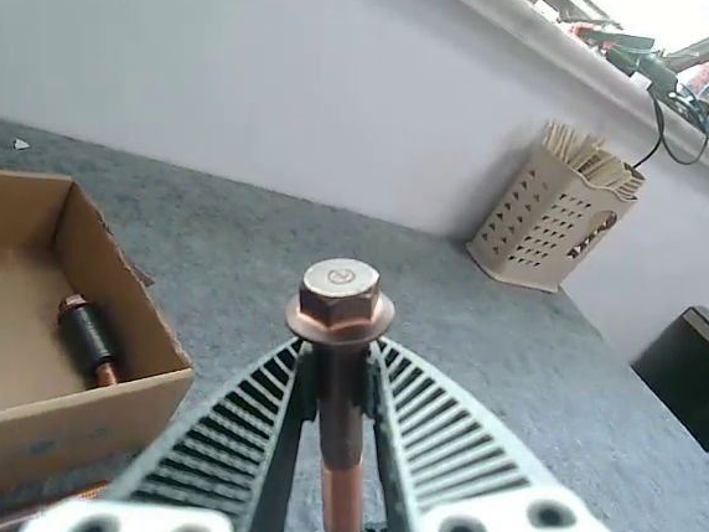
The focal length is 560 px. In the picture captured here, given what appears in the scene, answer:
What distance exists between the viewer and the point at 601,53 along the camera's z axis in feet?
2.125

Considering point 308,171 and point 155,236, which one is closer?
point 155,236

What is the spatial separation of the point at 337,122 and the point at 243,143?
9.4 cm

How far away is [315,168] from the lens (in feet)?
1.873

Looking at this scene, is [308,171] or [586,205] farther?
[586,205]

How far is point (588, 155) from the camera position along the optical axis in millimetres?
719

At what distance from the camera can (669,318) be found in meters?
1.148

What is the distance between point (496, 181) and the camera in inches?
27.34

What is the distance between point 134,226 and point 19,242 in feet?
0.293

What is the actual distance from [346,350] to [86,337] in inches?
8.74

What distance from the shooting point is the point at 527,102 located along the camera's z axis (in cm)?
62.9

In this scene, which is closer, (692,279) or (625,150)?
(625,150)

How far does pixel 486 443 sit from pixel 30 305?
0.953ft

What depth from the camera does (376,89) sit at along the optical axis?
1.769 ft

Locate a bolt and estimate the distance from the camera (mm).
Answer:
(340,309), 111 mm

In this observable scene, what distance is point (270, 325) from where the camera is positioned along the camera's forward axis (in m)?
0.399

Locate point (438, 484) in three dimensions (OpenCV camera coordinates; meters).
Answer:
(0.013, 0.033, 0.085)

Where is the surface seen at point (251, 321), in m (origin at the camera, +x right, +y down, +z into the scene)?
(-0.072, 0.039, 0.391)
